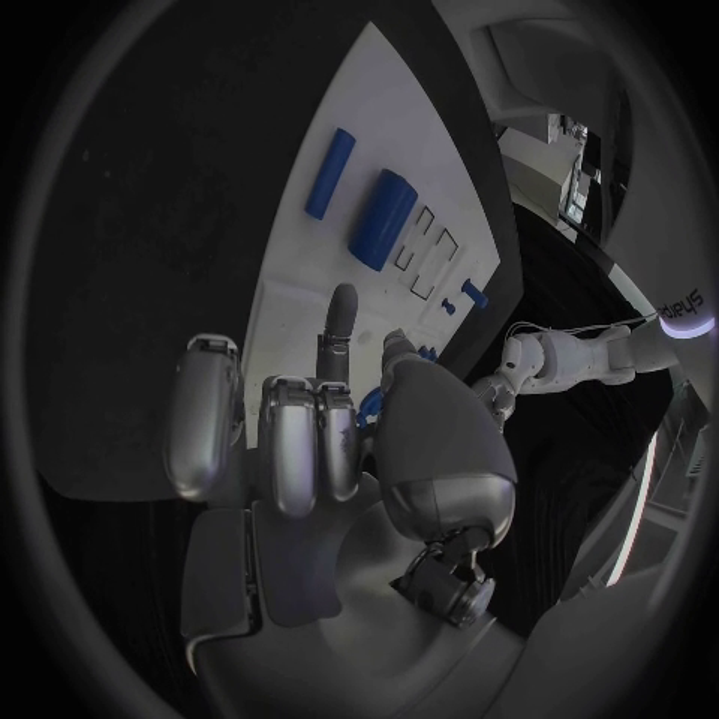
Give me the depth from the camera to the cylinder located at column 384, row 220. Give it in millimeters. approx. 133 mm
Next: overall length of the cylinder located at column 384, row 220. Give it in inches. approx. 2.3 in
